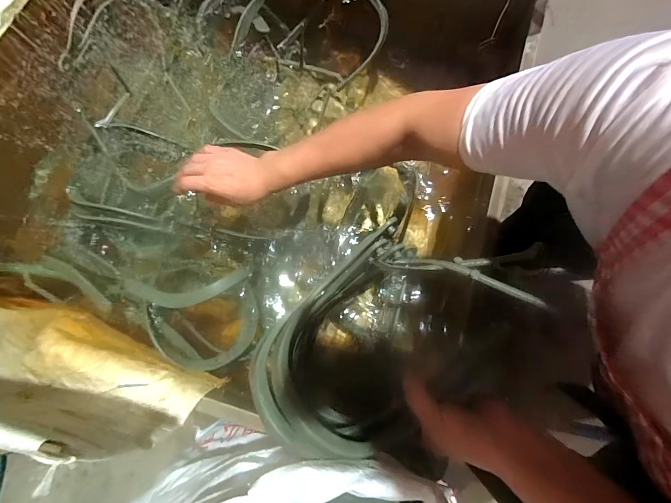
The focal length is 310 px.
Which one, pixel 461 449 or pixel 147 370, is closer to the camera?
pixel 461 449

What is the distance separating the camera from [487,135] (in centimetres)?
25.2

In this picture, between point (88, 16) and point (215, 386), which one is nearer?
point (215, 386)

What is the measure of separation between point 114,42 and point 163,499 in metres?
0.748

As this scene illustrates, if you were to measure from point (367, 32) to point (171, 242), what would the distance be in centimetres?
57.4

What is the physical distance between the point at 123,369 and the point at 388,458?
383mm

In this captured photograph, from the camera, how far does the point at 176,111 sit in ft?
1.866

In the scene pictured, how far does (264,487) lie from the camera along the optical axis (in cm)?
23.8

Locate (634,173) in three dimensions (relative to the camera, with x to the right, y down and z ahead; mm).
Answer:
(170, -44, 175)

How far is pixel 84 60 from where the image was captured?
0.574m

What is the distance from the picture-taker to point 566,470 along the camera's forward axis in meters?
0.255

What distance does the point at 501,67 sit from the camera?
698 millimetres

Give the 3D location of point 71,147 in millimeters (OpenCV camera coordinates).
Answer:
(-480, -188, 561)

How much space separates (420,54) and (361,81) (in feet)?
0.506

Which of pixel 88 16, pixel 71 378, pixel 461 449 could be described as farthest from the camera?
pixel 88 16

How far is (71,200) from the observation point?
0.547 meters

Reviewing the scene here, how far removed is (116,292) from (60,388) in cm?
17.7

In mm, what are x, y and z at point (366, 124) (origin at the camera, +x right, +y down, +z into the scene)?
(35, -141, 343)

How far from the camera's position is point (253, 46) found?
59.7cm

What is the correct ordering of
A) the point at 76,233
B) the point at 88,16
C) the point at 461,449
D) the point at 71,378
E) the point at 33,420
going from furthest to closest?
the point at 88,16 → the point at 76,233 → the point at 71,378 → the point at 33,420 → the point at 461,449

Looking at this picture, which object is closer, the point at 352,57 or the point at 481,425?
the point at 481,425

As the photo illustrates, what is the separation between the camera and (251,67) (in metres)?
0.588

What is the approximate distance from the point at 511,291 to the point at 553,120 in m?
0.155
